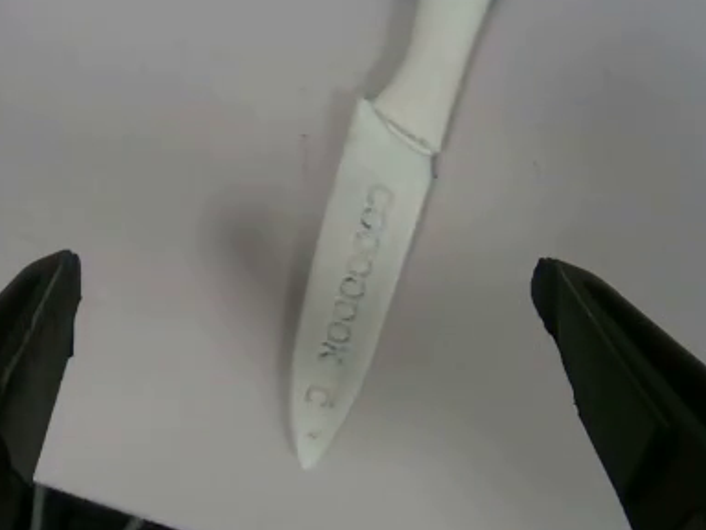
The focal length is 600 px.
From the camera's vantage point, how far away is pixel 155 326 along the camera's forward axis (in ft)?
0.684

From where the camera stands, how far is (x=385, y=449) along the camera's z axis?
0.220m

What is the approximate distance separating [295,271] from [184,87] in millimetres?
75

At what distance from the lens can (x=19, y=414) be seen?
83 millimetres

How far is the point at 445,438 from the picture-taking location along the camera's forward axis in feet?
0.730

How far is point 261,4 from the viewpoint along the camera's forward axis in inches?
8.14

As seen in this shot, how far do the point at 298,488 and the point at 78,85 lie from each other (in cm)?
16.5

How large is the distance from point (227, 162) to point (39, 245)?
7.3cm

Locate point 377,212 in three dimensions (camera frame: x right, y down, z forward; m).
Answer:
(0.007, -0.018, 0.211)

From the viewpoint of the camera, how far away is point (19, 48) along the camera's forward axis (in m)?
0.196

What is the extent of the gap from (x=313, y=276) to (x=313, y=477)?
0.074m

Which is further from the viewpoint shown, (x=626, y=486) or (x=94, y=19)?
(x=94, y=19)

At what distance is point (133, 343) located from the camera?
208mm

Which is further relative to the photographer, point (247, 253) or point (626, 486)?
point (247, 253)

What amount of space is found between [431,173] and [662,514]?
0.143 meters

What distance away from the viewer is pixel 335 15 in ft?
0.691

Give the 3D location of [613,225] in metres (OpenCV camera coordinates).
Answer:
(0.089, -0.014, 0.224)

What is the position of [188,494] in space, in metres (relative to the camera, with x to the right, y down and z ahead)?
(-0.062, 0.086, 0.215)

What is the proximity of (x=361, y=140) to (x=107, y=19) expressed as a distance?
9.7 cm

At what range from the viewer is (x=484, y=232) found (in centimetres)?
21.9

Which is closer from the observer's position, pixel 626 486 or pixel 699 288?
pixel 626 486
